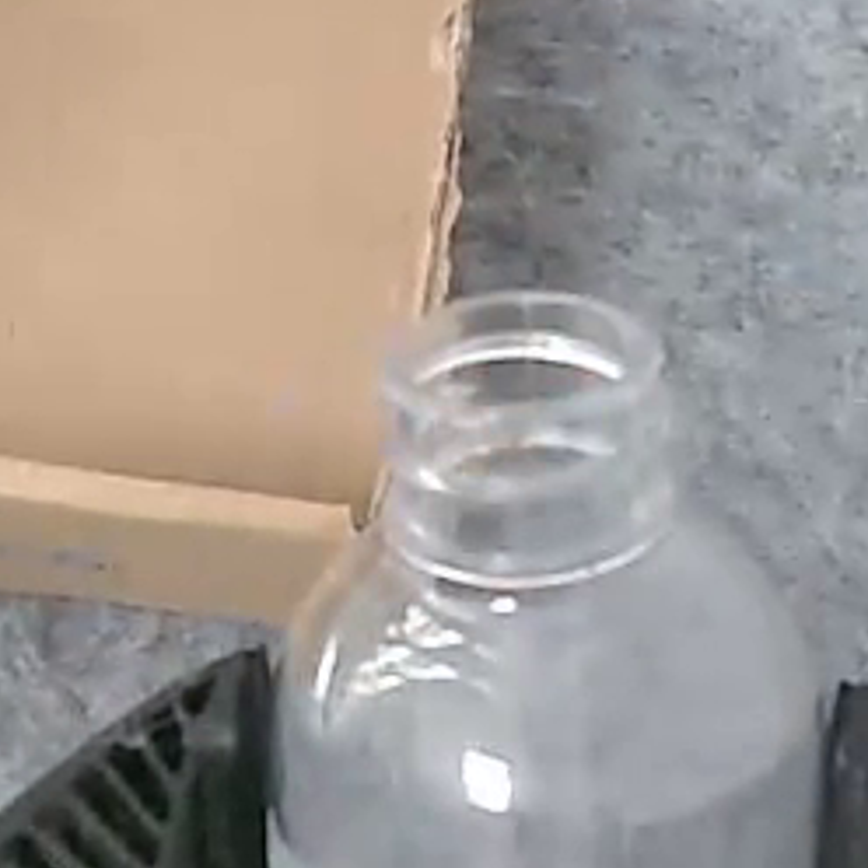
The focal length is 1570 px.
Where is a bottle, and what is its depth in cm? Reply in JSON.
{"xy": [547, 698], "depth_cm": 12.5}
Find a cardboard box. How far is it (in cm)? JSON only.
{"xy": [120, 218], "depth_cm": 28.1}
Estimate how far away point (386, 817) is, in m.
0.125
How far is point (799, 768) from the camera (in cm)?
12.8
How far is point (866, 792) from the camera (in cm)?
11.9
